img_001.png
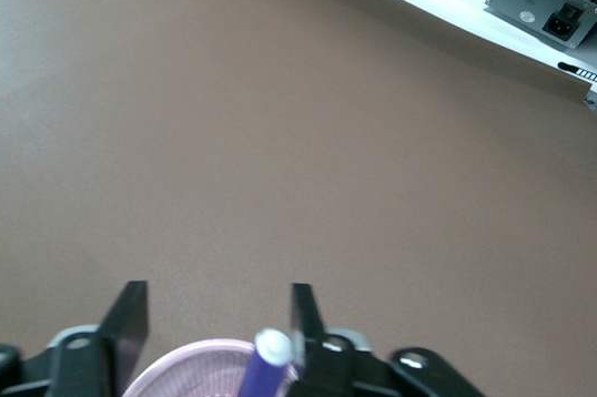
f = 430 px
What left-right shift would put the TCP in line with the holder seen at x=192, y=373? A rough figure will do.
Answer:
left by 20 mm
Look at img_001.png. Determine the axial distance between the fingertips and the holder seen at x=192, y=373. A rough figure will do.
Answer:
approximately 73 mm
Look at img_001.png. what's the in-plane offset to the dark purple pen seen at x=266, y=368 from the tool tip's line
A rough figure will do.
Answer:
right by 18 mm and down by 15 mm
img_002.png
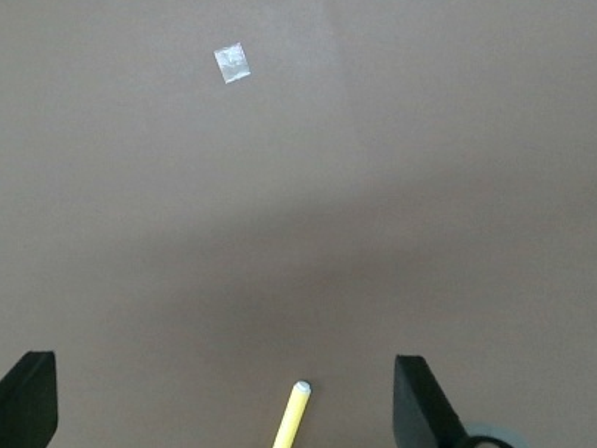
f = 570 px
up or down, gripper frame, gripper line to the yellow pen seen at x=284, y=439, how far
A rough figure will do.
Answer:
down by 229 mm
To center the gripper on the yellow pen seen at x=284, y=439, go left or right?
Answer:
right
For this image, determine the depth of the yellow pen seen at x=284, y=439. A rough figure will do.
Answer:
approximately 514 mm
